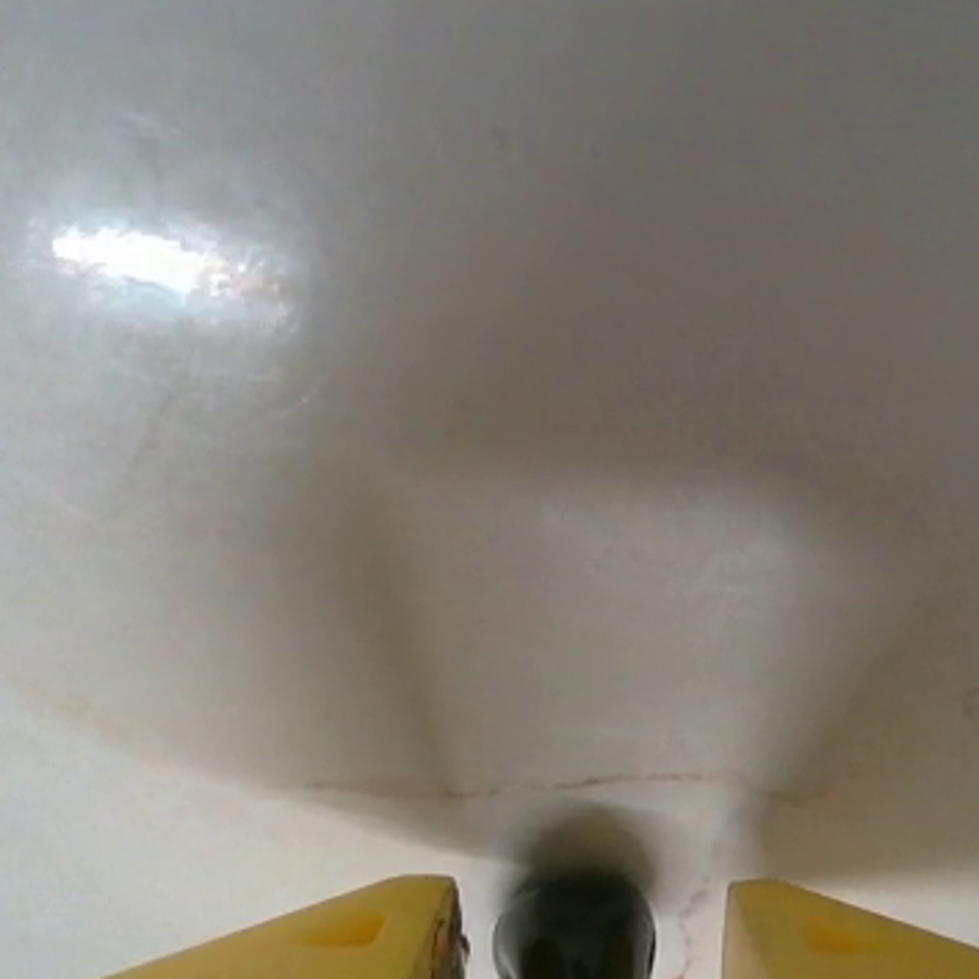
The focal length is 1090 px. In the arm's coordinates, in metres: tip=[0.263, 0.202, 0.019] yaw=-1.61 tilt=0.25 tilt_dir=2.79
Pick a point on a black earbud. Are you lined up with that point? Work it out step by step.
Black earbud: at (579, 961)
Spot straight below the gripper: (593, 927)
Offset right in the image: about 0.000 m
Offset up in the image: about 0.001 m
Image right, in the arm's axes = (cos(yaw), sin(yaw)) = (cos(-1.61), sin(-1.61)) = (-0.039, -0.999)
Image up, in the arm's axes = (-sin(yaw), cos(yaw)) = (0.999, -0.039)
Move = offset right * image right + offset up * image up = 0.000 * (-0.039, -0.999) + 0.001 * (0.999, -0.039) = (0.001, 0.000) m
New position = tip + move = (0.263, 0.202) + (0.001, 0.000) = (0.264, 0.202) m
Length of the move = sqrt(0.001^2 + 0.000^2) = 0.001 m
Lined up (within 0.02 m)? 0.001 < 0.02, so yes
